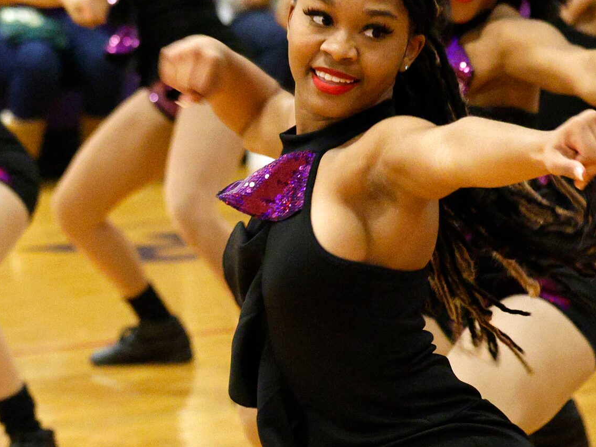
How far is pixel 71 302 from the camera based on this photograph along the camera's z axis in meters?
13.2

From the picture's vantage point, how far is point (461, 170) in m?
4.33

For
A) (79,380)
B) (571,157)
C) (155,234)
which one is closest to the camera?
(571,157)

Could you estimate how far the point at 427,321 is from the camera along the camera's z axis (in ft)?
28.9

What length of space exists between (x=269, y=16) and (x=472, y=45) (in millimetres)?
11413

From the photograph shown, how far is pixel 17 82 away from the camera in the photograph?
57.6 ft

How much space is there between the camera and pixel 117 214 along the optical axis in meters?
16.8

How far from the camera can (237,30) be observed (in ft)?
58.9

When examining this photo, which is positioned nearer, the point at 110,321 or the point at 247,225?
the point at 247,225

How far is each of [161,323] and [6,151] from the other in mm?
2119

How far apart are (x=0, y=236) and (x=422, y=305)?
4195 millimetres

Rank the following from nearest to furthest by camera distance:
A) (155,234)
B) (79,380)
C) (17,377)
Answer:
1. (17,377)
2. (79,380)
3. (155,234)

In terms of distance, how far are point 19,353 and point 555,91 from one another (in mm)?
5025

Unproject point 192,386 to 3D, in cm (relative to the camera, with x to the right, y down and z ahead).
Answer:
(-33, 50, 1075)

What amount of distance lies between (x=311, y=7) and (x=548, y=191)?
6.81ft

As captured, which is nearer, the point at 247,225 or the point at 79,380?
the point at 247,225

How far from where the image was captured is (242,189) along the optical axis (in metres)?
4.85

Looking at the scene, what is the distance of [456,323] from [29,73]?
1216 centimetres

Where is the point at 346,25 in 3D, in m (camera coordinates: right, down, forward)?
(0.07, -0.27, 4.79)

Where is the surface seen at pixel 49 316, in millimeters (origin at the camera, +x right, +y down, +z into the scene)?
(-913, 341, 12779)

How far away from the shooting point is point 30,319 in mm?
12680

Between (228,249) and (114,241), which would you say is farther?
(114,241)

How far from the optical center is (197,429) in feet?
32.1
